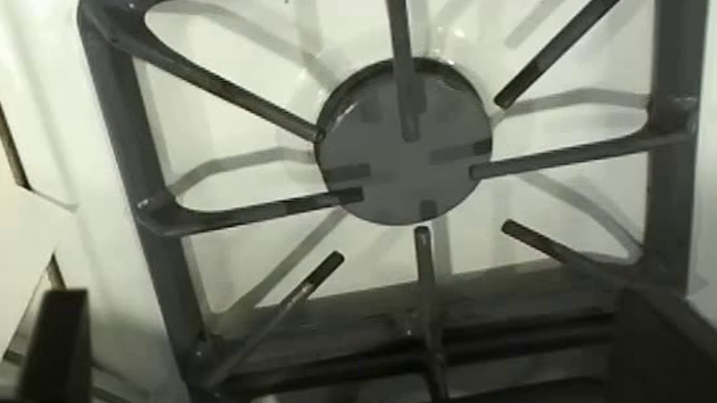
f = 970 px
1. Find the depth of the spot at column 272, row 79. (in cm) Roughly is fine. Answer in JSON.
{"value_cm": 47}
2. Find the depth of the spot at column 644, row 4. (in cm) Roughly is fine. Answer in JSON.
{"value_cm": 48}
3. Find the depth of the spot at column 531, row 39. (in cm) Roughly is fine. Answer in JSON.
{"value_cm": 48}
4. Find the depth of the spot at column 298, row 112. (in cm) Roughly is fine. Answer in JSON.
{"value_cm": 48}
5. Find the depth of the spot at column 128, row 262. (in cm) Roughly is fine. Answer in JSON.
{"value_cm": 48}
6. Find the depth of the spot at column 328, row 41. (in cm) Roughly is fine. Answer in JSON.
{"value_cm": 46}
